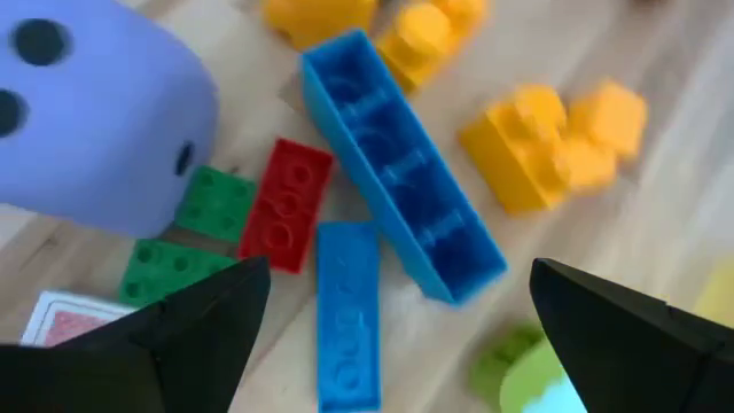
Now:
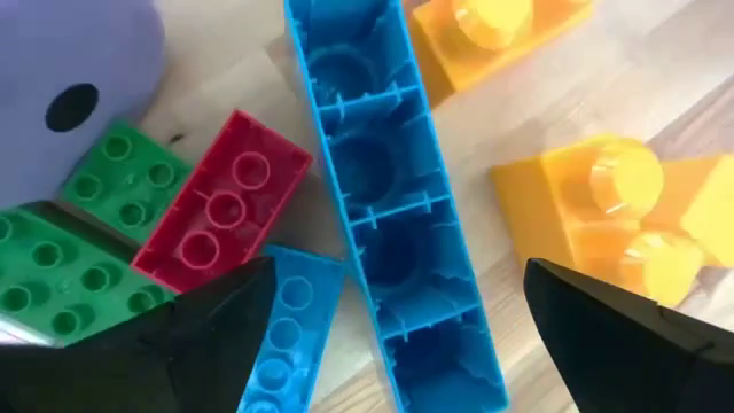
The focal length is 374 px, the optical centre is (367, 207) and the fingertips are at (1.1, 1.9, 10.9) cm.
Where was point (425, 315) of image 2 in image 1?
[442, 226]
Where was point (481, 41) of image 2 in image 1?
[423, 52]
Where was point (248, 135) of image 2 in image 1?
[290, 152]
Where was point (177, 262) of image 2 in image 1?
[265, 247]
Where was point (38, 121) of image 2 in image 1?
[170, 170]
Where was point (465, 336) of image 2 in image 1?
[470, 232]
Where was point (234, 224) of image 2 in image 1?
[296, 213]
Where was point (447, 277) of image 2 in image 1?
[449, 200]
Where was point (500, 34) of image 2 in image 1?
[433, 45]
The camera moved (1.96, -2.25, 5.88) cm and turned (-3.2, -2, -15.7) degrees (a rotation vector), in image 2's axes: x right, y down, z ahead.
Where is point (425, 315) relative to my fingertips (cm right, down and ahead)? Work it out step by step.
Match in image 1: (442, 226)
Lens distortion: small
Without the rotation = (442, 226) rotated by (3.2, 2, 15.7) degrees = (450, 227)
Shift in y = 227 - 315 = -88 px
Pixels from centre = 227 - 207 = 20 px
Depth = (focal length × move down - pixels from centre × move ahead) / shift = (374 × (-2.25) - 20 × 5.88) / (-88) = (-841.5 - 117.6) / (-88) = -959.1 / (-88) = 10.9 cm
Right of the camera = (x - centre x) × depth / focal length = (425 - 367) × 10.9 / 374 = 1.7 cm
Down from the camera = (y - centre y) × depth / focal length = (315 - 207) × 10.9 / 374 = 3.1 cm
Offset = (right, down, depth) - fingertips = (1.7, 3.1, 10.9) - (1.1, 1.9, 10.9) = (0.6, 1.2, 0.0) cm
Between the fingers? maybe
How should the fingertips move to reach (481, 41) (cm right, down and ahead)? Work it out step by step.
Match in image 1: (423, 52)
Lens distortion: small
Without the rotation = (423, 52) rotated by (3.2, 2, 15.7) degrees = (482, 50)
Shift in y = 50 - 41 = 9 px, too small to triangulate
Estimated depth ≈ 12.6 cm
Right of the camera = (x - centre x) × depth / focal length = (481 - 367) × 12.6 / 374 = 3.8 cm
Down from the camera = (y - centre y) × depth / focal length = (41 - 207) × 12.6 / 374 = -5.6 cm
Offset = (right, down, depth) - fingertips = (3.8, -5.6, 12.6) - (1.1, 1.9, 10.9) = (2.7, -7.5, 1.7) cm
Between the fingers? no
